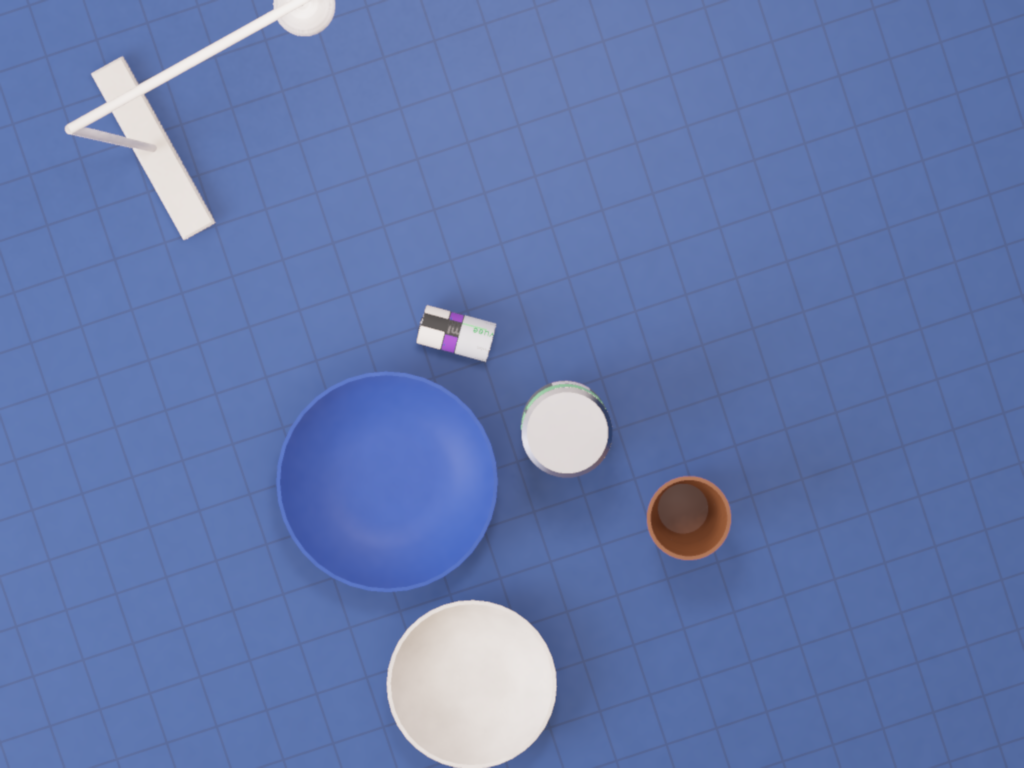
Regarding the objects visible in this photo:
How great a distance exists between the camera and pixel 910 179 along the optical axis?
2.394 meters

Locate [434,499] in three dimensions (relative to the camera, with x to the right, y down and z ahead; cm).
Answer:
(-6.6, 9.9, 240.5)

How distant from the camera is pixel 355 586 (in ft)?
7.794

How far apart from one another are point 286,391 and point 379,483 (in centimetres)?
11.2

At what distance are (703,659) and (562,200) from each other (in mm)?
411

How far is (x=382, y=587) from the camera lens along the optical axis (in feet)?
7.796

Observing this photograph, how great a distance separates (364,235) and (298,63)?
156 mm

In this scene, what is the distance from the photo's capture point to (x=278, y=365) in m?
2.403

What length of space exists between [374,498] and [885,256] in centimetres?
48.1

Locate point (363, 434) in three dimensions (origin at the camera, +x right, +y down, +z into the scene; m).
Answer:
(-0.127, 0.043, 2.402)

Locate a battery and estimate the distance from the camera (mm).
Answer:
(456,333), 2369 mm

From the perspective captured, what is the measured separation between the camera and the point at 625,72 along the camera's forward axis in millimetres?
2390

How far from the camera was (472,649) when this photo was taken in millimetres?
2412

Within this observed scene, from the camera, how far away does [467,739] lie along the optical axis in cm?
240.9

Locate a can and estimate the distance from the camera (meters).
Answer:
(566, 429), 2.296 meters

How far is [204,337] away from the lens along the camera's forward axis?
2402 mm
